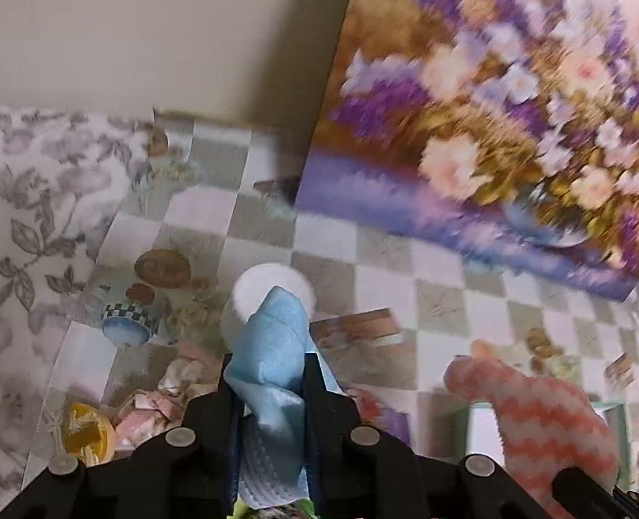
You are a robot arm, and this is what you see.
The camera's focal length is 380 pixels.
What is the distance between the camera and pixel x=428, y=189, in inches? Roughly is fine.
Looks like 15 inches.

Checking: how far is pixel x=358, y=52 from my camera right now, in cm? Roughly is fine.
Looks like 30 centimetres.

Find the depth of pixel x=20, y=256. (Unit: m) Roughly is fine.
Depth: 0.28 metres.

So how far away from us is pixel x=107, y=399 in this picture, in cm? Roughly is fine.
It's 25 centimetres away.

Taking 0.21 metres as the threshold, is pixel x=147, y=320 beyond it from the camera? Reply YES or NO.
YES

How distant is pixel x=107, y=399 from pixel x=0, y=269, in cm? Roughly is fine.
Estimated: 18 centimetres.

